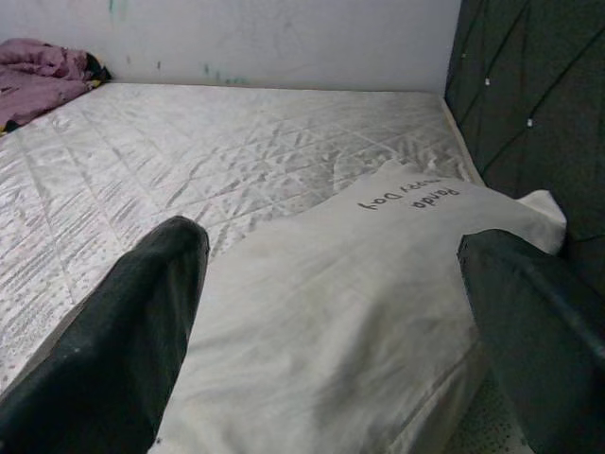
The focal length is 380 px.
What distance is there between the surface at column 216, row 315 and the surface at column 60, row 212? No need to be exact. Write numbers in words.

sixty centimetres

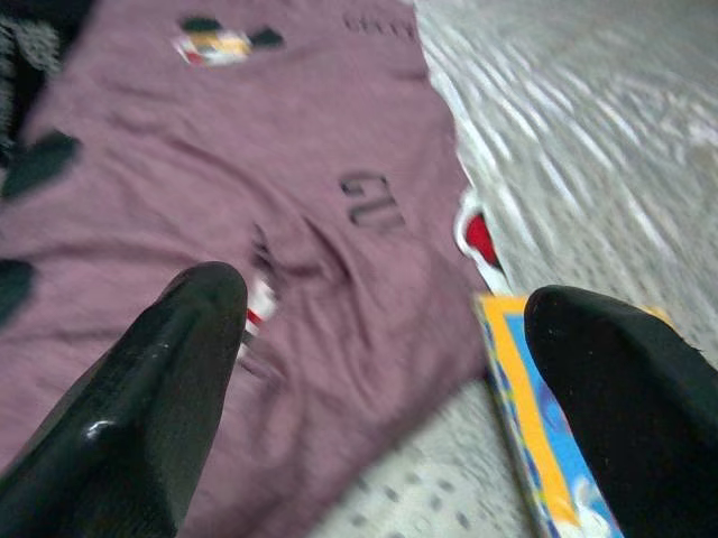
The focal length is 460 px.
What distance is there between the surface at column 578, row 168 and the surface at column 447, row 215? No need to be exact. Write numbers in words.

twenty-three centimetres

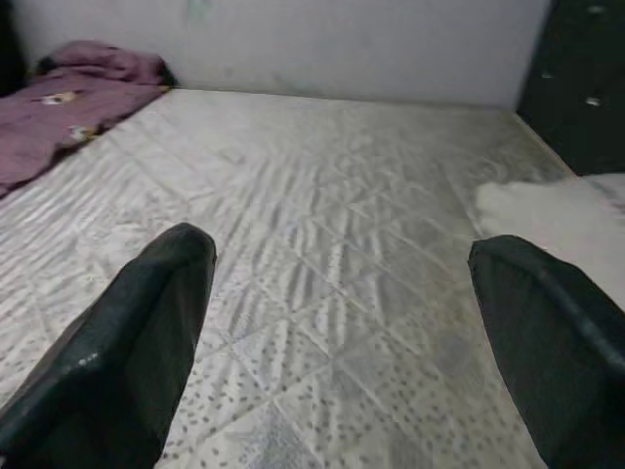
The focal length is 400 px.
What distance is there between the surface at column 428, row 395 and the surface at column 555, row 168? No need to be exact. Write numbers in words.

eighty-two centimetres

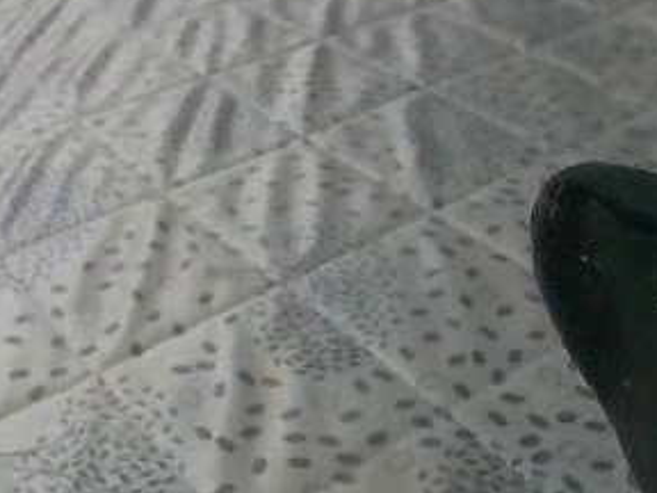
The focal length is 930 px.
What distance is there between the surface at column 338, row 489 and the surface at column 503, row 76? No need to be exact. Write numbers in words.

thirty-five centimetres

